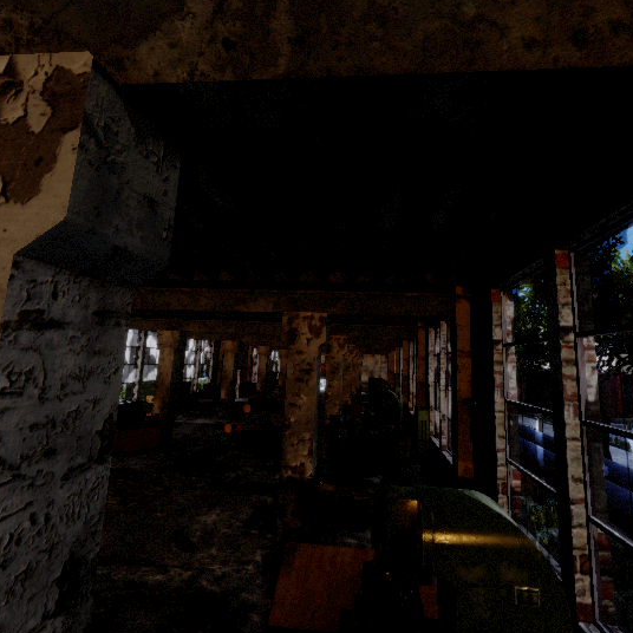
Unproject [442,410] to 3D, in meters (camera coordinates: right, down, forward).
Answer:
(3.16, 2.31, 9.37)

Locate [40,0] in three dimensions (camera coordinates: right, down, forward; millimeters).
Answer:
(-921, -1063, 1265)

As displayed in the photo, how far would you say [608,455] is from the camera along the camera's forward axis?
10.9 metres

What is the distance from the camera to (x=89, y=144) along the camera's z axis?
1.16m

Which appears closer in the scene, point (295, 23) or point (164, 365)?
point (295, 23)

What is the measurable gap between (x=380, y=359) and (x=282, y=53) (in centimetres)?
4160

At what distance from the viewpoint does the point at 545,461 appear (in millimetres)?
8247

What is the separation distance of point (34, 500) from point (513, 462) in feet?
17.0

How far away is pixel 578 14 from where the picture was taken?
1034mm

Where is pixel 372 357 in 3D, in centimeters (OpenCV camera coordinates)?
(637, 442, 4191)

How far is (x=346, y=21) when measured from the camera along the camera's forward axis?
114cm

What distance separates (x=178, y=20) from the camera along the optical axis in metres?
1.21

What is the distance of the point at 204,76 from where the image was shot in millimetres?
1244

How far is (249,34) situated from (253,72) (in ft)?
0.37

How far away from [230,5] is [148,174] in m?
0.64

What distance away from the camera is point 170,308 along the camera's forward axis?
7657 millimetres

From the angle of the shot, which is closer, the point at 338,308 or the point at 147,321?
the point at 338,308

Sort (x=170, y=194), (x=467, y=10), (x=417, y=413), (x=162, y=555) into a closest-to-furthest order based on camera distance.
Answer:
(x=467, y=10) → (x=170, y=194) → (x=162, y=555) → (x=417, y=413)

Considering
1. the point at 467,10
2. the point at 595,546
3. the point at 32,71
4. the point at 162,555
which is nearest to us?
the point at 467,10

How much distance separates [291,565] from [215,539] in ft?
10.7

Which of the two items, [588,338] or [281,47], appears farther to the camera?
[588,338]

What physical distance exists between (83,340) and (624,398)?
109ft

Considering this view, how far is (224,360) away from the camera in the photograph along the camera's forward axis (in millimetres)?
19713
